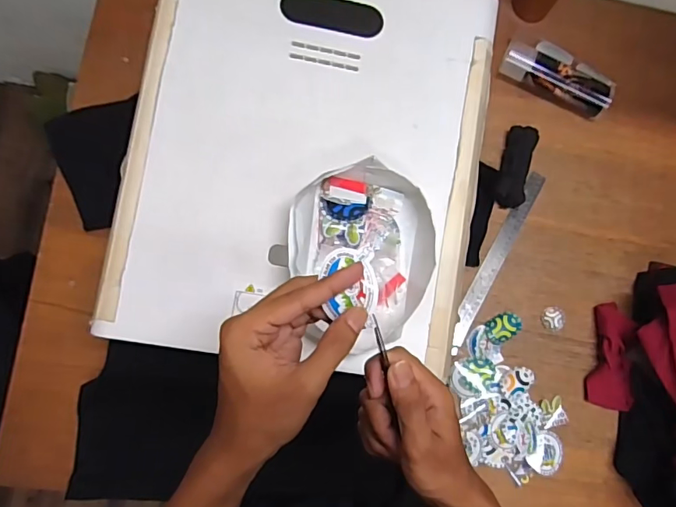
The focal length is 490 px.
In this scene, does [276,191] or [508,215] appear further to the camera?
[508,215]

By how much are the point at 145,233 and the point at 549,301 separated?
0.575 m

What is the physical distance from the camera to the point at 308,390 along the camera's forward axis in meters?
0.311

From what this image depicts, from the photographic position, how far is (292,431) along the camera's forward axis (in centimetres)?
31.5

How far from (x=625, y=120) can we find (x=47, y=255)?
35.75 inches

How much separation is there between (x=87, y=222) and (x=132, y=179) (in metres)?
0.208

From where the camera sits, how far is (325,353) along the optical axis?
31.6cm

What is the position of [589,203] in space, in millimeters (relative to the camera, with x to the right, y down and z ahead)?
(411, -80, 768)

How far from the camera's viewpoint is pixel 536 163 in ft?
2.560

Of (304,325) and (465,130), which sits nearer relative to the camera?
(304,325)

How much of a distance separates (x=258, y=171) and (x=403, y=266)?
0.660 ft

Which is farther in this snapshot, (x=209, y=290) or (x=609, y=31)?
(x=609, y=31)

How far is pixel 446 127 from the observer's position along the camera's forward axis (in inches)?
23.68

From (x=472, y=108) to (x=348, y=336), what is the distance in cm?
40.1

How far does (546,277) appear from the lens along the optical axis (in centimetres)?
73.8

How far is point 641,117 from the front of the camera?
810mm

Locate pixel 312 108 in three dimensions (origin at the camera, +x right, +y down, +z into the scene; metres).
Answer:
(-0.026, -0.168, 0.611)

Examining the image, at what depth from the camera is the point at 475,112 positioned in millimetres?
611

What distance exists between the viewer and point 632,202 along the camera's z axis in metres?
0.764

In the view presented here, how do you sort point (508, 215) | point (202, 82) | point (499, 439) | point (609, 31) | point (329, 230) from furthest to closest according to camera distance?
point (609, 31)
point (508, 215)
point (499, 439)
point (202, 82)
point (329, 230)

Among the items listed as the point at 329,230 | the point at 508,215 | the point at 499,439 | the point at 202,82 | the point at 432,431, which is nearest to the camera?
the point at 432,431

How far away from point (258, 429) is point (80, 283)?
1.726ft

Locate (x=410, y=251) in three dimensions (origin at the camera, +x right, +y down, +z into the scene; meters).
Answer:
(0.086, -0.001, 0.567)
